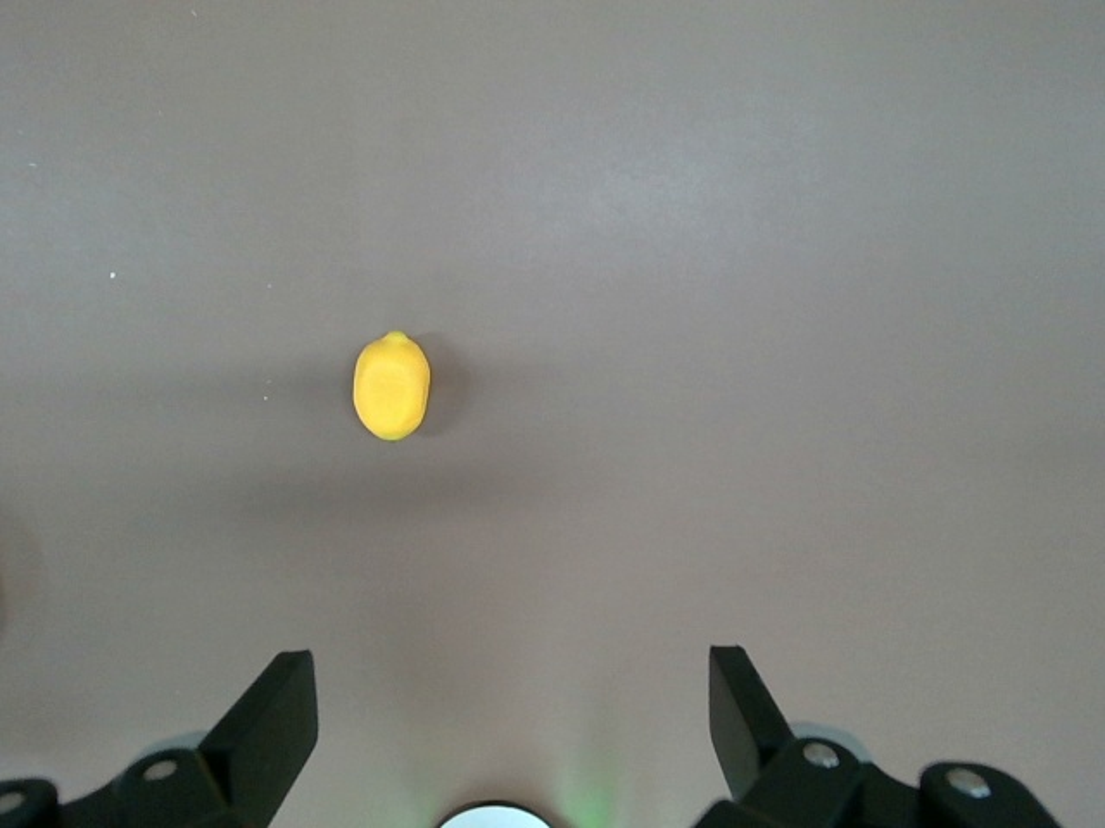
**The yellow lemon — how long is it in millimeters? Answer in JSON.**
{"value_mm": 86}

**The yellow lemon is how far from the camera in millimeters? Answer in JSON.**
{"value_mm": 524}

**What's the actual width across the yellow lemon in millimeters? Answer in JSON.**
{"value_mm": 58}

